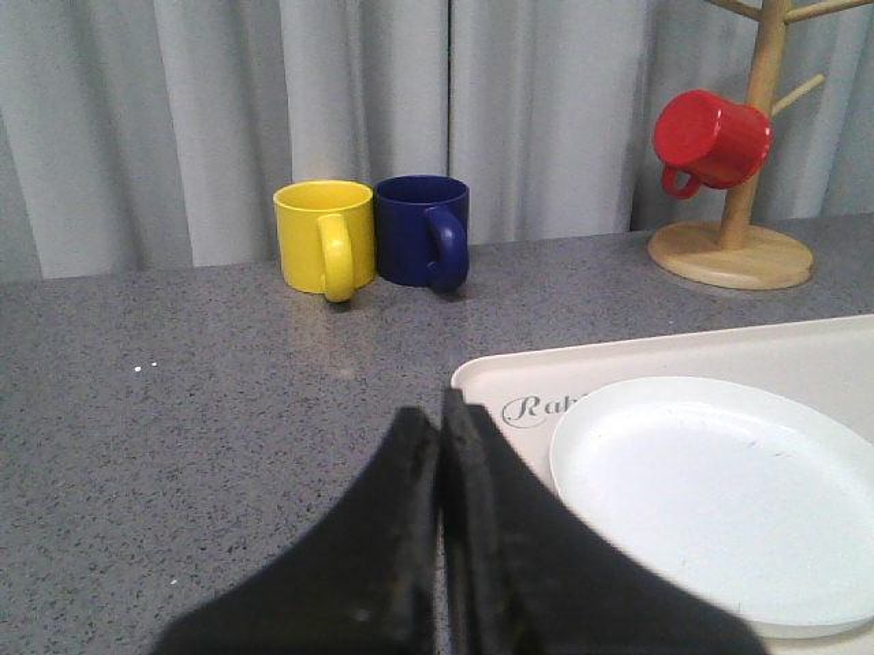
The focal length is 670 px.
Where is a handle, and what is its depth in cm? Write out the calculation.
Position in the image: (337, 279)
Opposite edges: (333, 215), (340, 300)
Size in pixels = sqrt((340 - 333)^2 + (300 - 215)^2) = 85 px
Real size ≈ 7.2 cm
Distance from the camera = focal length * real size / size in pixels = 670 * 7.2 / 85 = 56.8 cm
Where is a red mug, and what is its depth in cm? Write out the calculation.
Position in the image: (712, 137)
Opposite edges: (655, 150), (769, 128)
Size in pixels = sqrt((769 - 655)^2 + (150 - 128)^2) = 116 px
Real size ≈ 9.2 cm
Distance from the camera = focal length * real size / size in pixels = 670 * 9.2 / 116 = 53.1 cm
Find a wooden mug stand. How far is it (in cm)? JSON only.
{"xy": [732, 253], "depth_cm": 64.7}
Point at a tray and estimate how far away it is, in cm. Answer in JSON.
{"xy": [814, 362], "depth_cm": 49.0}
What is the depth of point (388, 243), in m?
0.609
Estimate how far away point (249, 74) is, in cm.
62.1
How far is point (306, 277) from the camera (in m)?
0.601
